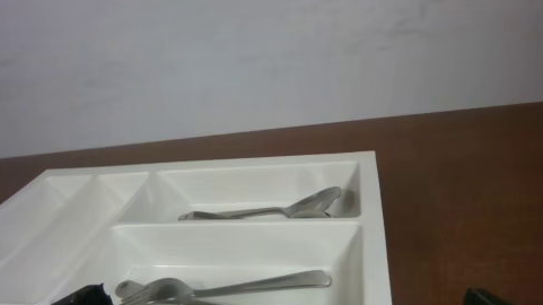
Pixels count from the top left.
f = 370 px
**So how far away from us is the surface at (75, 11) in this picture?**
Approximately 58.6 centimetres.

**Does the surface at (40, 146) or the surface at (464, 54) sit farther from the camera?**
The farther one is the surface at (40, 146).

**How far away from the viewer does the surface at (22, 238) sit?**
The camera is 43.6 centimetres from the surface at (22, 238).

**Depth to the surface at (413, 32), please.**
Roughly 54.3 centimetres from the viewpoint.

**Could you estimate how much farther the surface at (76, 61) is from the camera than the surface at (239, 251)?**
The surface at (76, 61) is farther by 27.9 centimetres.

